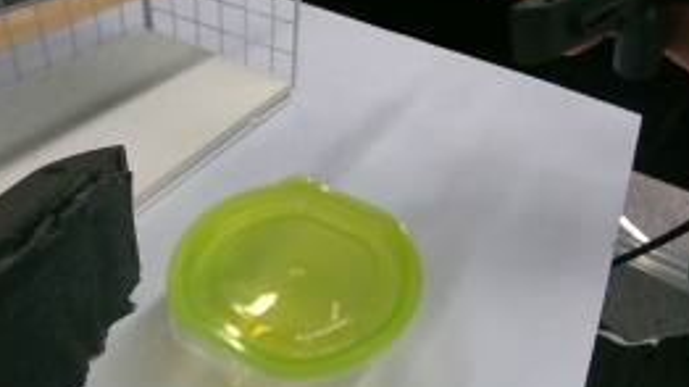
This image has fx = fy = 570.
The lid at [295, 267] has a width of 10.0 centimeters.
